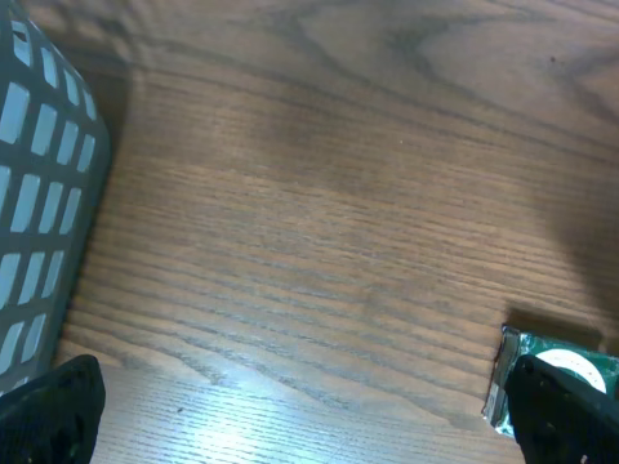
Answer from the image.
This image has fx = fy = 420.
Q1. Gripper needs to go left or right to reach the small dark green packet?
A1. right

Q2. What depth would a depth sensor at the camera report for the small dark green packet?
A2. around 248 mm

